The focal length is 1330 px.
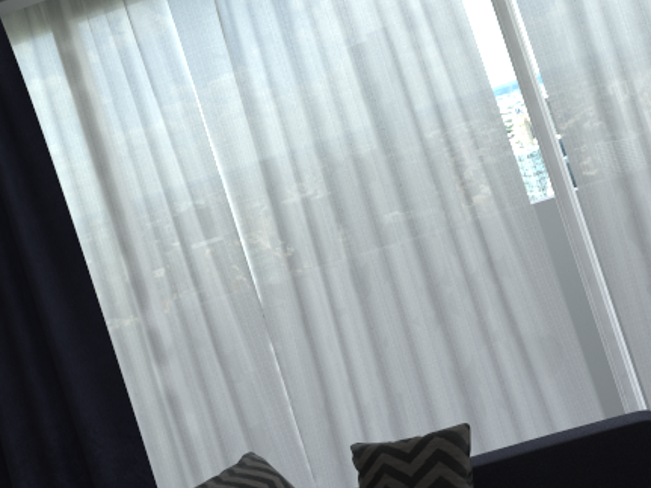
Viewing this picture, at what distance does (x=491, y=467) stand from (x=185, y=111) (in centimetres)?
181

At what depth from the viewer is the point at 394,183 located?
16.6 ft

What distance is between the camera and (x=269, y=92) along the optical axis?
16.9 feet

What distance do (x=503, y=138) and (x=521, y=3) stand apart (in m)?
0.51

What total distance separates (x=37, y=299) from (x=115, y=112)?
0.79 m

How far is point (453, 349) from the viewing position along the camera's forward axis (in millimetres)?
5061

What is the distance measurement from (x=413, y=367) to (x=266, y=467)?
0.84 metres

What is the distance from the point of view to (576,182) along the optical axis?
4.92 meters

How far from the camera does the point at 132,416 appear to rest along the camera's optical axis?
5290mm

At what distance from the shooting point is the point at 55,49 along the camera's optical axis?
533 centimetres

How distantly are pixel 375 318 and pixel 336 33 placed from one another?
3.61ft

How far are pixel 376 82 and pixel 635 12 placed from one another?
99cm

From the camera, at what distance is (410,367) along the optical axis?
5.15 m

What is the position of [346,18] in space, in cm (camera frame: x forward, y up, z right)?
(502, 86, 8)

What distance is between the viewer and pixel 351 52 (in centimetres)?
504

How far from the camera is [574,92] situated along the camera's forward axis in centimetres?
491

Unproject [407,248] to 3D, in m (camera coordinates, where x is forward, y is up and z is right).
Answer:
(5.14, -0.01, 0.31)

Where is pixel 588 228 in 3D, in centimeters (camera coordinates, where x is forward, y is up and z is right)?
(514, 6, 101)
